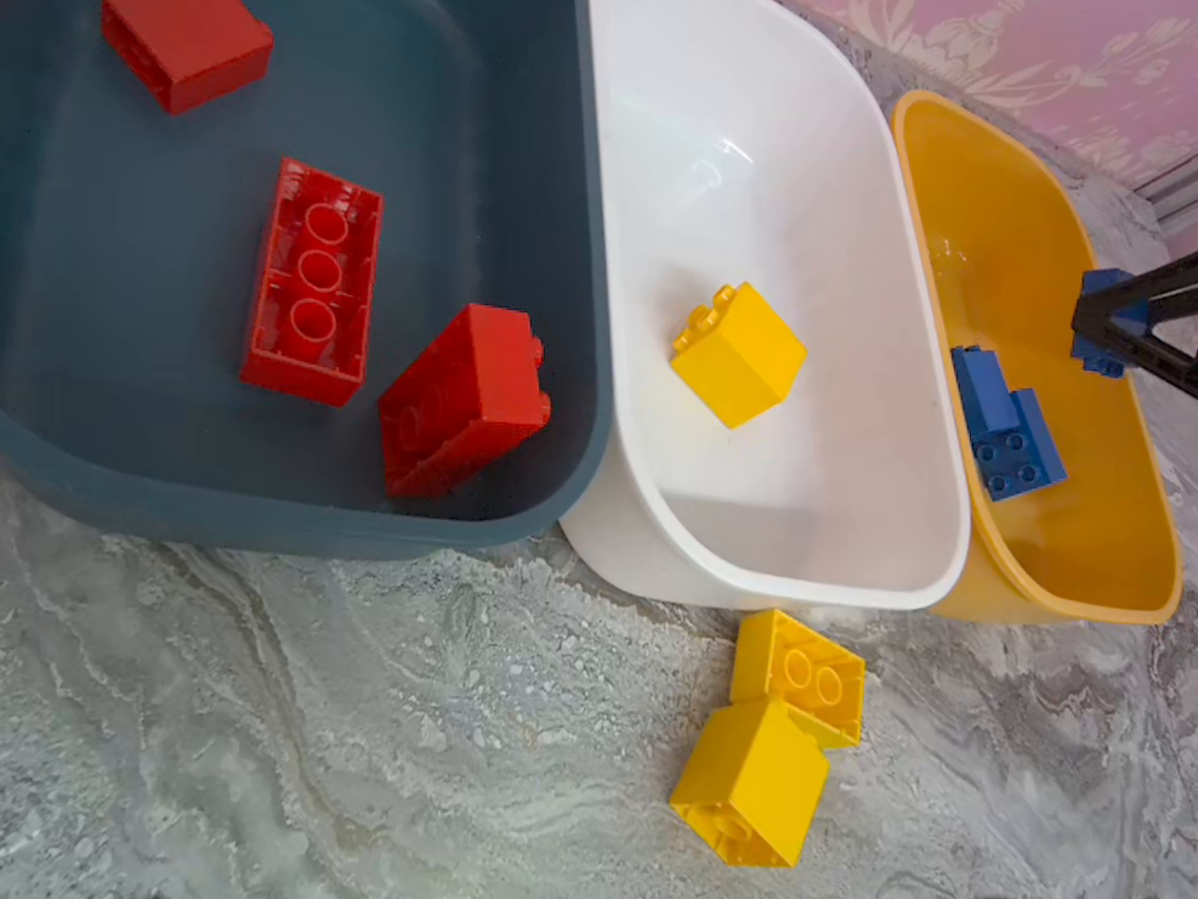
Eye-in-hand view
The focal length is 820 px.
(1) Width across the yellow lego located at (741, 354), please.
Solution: 4.3 cm
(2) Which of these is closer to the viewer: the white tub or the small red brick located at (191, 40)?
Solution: the small red brick
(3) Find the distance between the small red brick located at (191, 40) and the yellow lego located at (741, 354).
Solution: 21.1 cm
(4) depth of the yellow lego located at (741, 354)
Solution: 31.8 cm
